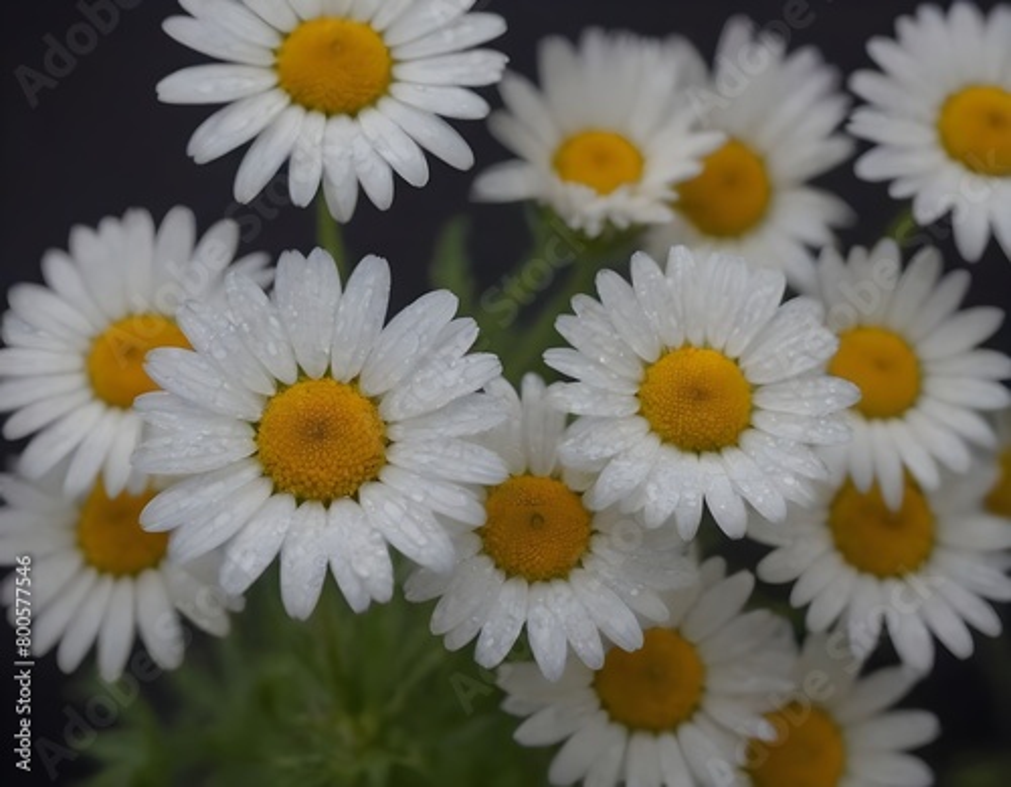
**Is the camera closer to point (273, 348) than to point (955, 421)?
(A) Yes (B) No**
A

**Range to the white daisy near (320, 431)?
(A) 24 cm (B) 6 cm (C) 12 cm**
A

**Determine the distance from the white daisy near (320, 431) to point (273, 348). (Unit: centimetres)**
1 cm

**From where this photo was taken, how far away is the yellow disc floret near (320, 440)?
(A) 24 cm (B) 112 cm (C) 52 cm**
A

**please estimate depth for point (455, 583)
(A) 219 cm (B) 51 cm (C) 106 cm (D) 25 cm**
D

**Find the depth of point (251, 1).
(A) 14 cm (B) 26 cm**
B

